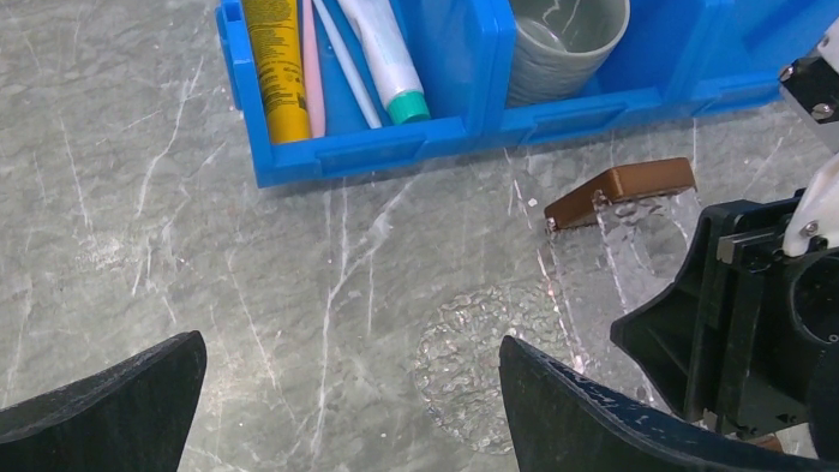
**gap between jaw tips and the yellow toothpaste at 292,108? (in centimetres) Digits only.**
25.4

**how far sideways is the blue bin at 702,53 from the tool tip
(in centimetres) Digits only. Positive means right.**
22.9

**Estimate how much forward motion is left before the fingertips come level with the blue bin at 702,53. (in centimetres) Digits only.**
26.3

**Approach-axis distance from fingertips to the white teal-capped toothpaste at 412,107, please. (in centimetres) Digits only.**
24.7

**Where is the white teal-capped toothpaste at 412,107 left-right relative to the gripper fingers, and how far? (in centimetres) Digits only. Positive means right.**
3.3

**How far in the gripper's pointing direction does the pink toothbrush at 310,51 lie beyond the fingertips? (in centimetres) Digits only.**
30.1

**Hey, is the hand aimed at the pink toothbrush at 310,51 to within about 3 cm?**
no

